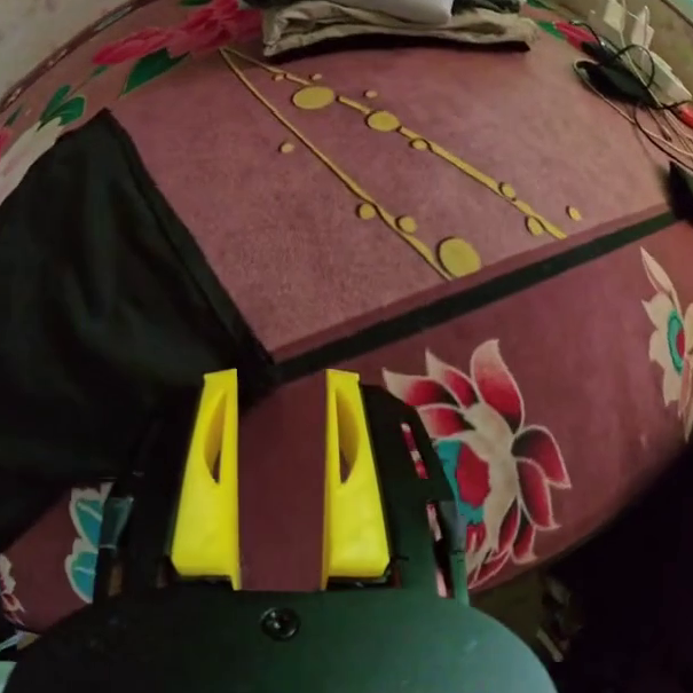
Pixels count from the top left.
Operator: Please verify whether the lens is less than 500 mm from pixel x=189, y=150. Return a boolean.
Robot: True
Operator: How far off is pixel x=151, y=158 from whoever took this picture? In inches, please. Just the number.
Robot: 12.2
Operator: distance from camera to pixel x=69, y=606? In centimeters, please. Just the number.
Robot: 17.1
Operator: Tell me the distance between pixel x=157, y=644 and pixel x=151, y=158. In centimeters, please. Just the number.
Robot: 44.3
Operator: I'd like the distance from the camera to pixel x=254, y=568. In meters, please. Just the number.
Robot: 0.191
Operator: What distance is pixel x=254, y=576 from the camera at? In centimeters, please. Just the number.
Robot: 18.9
